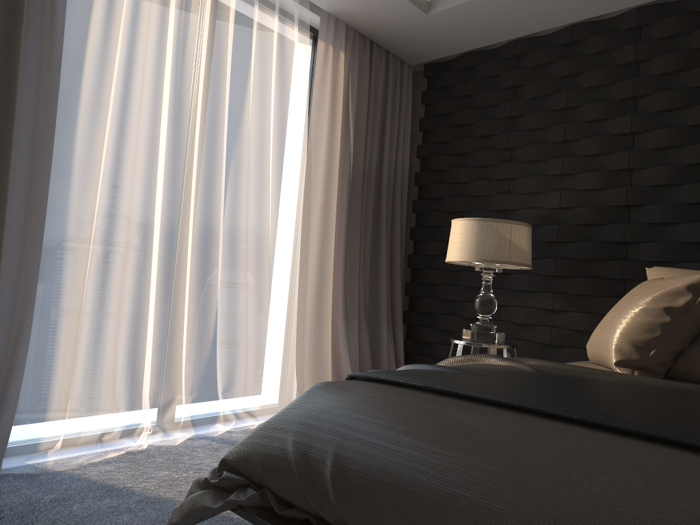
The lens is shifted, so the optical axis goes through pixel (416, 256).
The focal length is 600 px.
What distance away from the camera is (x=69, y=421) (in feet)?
8.52

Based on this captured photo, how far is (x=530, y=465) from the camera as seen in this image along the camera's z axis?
1115 mm

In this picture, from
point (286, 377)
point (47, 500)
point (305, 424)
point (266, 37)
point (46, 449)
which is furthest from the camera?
point (286, 377)

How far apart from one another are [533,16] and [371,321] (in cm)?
217

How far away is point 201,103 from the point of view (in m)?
2.98

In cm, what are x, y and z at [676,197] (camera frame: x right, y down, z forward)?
(134, -30, 308)

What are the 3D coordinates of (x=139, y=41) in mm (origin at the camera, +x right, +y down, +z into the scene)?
(-1247, -972, 2716)

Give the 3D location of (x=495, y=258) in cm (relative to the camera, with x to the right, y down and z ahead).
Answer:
(40, 1, 301)

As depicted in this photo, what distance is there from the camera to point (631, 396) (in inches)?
57.7

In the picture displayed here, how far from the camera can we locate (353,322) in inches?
152

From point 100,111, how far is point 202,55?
0.62 meters

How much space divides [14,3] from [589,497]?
8.35 feet

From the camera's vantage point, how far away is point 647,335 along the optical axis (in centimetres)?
198

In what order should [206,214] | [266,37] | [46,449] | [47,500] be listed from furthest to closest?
[266,37] → [206,214] → [46,449] → [47,500]

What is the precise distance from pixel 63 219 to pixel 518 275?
2.40m

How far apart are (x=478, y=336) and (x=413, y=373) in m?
1.43

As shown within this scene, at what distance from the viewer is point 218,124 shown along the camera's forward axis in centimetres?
308

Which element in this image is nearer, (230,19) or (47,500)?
(47,500)

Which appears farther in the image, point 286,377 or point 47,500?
point 286,377

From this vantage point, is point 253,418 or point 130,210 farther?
point 253,418

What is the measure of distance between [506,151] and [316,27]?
148cm

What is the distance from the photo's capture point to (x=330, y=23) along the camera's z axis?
147 inches

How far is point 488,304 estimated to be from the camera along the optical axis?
10.4 ft
